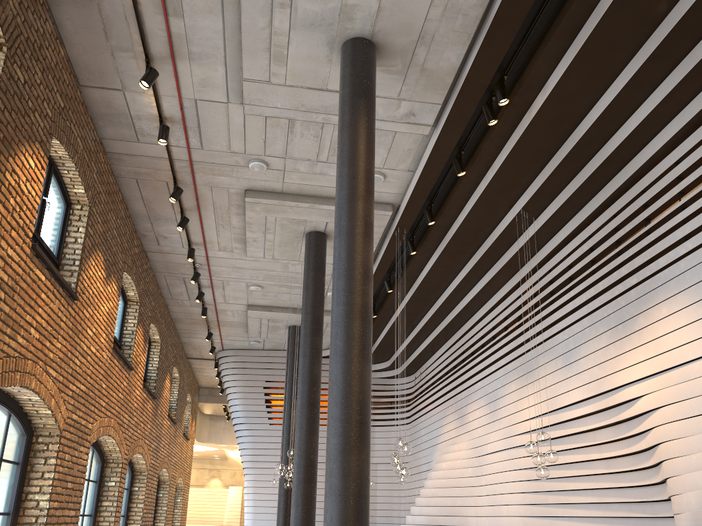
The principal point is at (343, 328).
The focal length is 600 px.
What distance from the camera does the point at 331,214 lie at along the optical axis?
32.0 ft

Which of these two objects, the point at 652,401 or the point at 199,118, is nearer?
the point at 652,401

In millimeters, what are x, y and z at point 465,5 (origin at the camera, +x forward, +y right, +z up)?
(5759, 1154, 3082)

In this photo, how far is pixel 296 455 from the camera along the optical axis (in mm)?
9248

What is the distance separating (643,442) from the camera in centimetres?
686

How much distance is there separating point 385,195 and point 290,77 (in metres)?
3.03

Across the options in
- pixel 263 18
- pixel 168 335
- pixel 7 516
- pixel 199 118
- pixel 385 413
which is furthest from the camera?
pixel 385 413

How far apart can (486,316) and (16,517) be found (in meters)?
8.60

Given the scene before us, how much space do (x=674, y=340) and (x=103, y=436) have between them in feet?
27.7

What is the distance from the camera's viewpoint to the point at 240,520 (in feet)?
102

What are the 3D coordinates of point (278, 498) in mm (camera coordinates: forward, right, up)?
(14185, -1533, -4008)

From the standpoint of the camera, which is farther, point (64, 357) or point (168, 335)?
point (168, 335)

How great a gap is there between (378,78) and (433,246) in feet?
14.1

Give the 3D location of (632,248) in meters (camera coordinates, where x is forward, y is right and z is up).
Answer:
(7.00, 3.34, 0.93)

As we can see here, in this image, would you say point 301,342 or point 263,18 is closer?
point 263,18

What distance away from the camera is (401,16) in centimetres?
591

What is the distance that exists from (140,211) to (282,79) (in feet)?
14.5

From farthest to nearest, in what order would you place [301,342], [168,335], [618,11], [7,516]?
[168,335] > [301,342] > [7,516] > [618,11]

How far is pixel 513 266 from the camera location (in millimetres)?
10040

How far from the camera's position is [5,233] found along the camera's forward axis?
5509 mm

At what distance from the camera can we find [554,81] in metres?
6.42

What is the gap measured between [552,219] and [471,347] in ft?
14.9

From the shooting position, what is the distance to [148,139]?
8.19 meters
